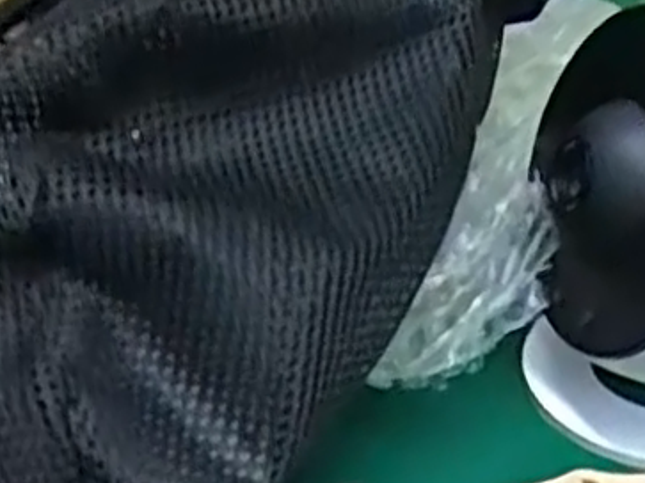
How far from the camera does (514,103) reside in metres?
0.430

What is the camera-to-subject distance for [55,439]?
254mm

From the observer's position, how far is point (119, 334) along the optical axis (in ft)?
0.906

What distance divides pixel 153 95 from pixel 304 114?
4.4 centimetres

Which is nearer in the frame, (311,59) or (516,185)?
(311,59)

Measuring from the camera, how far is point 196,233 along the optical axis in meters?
0.285

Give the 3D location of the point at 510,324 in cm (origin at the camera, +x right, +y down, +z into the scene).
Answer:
(5.5, 2.4, 32.8)

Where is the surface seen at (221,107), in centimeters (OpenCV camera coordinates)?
(-2.9, -3.9, 31.6)

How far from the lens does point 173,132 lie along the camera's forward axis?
313 mm

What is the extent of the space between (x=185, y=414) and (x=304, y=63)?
0.368 feet

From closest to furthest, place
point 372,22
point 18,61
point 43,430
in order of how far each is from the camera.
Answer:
point 43,430, point 18,61, point 372,22

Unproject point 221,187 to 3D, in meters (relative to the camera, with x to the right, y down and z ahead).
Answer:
(-0.028, -0.015, 0.297)

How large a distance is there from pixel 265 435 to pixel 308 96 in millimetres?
103

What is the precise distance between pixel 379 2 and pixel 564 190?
0.082 m

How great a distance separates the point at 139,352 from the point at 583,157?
0.134m

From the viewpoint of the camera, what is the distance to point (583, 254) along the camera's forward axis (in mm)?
322

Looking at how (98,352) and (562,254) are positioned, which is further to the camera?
(562,254)

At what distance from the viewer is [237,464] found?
0.272 m

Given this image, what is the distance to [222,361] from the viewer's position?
28.0 centimetres

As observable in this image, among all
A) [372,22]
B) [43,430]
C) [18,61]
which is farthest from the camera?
[372,22]

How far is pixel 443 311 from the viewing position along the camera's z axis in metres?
0.335

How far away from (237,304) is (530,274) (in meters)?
0.094

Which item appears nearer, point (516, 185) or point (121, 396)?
point (121, 396)
